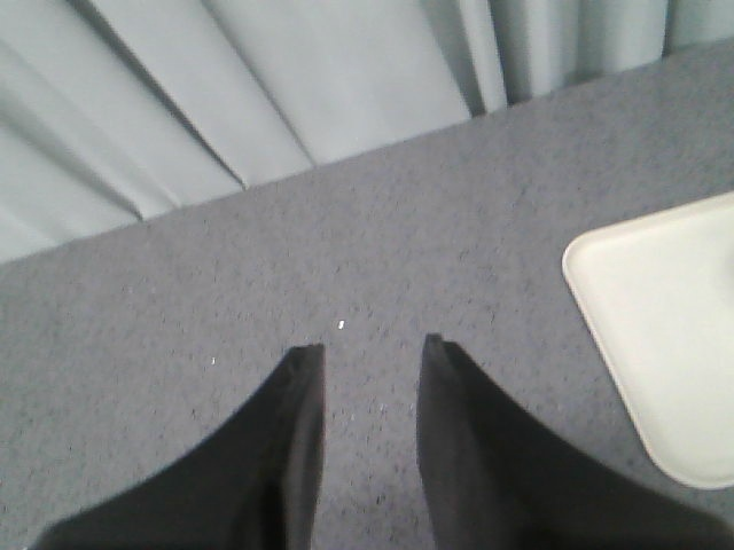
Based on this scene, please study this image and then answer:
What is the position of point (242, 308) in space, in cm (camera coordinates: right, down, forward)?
(-12.7, 6.0, 56.9)

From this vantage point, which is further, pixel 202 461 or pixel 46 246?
pixel 46 246

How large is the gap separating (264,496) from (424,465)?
0.05m

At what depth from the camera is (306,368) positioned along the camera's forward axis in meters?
0.10

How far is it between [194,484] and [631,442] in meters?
0.41

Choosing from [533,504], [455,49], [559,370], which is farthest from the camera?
[455,49]

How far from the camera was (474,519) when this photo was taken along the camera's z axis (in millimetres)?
79

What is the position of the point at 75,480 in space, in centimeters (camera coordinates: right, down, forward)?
(-26.3, 20.8, 51.0)

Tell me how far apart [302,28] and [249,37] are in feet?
0.17

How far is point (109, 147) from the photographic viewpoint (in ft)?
1.96

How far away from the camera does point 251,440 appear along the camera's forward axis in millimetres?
77

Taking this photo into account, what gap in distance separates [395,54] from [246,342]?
318 millimetres

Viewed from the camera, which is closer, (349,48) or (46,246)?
(349,48)

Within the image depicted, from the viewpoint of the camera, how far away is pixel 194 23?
19.47 inches

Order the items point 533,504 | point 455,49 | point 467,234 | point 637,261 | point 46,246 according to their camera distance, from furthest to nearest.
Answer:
point 46,246
point 455,49
point 467,234
point 637,261
point 533,504

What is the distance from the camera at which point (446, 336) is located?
1.596ft

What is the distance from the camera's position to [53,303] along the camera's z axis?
65.2 cm

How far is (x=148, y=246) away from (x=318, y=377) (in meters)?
0.61

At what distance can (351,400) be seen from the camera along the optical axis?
479 mm

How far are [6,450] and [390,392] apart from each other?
387mm

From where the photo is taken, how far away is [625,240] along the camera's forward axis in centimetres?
48.6

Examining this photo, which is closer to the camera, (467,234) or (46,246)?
(467,234)

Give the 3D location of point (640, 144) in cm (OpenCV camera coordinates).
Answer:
(26.0, -10.0, 54.0)
